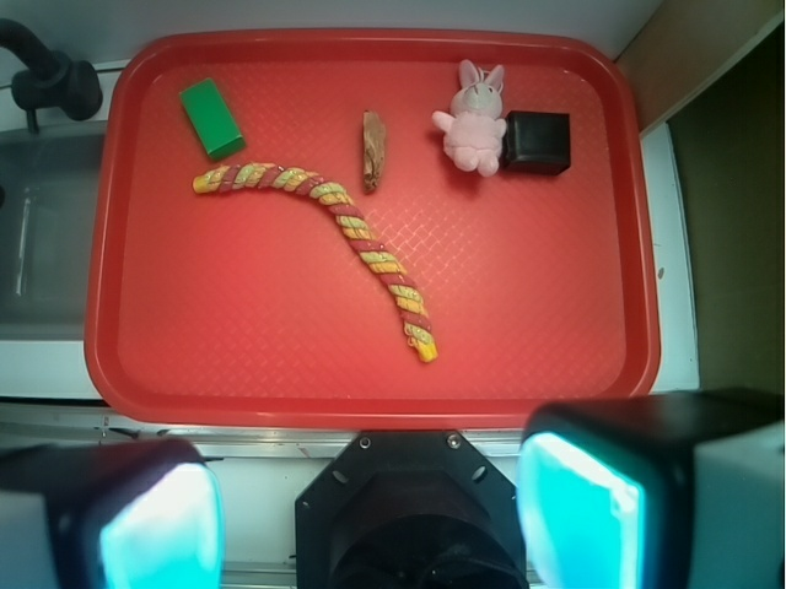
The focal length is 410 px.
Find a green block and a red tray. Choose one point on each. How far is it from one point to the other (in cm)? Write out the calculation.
Green block: at (211, 118), depth ≈ 29.6 cm
Red tray: at (369, 379), depth ≈ 28.6 cm
Offset across the image ≈ 22.6 cm
Depth offset = 29.6 − 28.6 = 1.0 cm
Total distance = √(offset across the image² + depth offset²) = √(22.6² + 1.0²) = 22.6 cm
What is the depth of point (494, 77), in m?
0.302
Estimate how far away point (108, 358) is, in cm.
28.0
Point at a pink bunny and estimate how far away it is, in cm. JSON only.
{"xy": [473, 120], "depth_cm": 28.1}
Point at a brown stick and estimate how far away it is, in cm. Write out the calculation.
Location: (375, 149)
Edge pixels: (374, 112), (374, 192)
Span in the image = 192 − 112 = 80 px
Real span ≈ 5.9 cm
Depth = focal length × real span / span in the image = 410 × 5.9 / 80 = 30.2 cm
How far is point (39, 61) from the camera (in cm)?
26.1
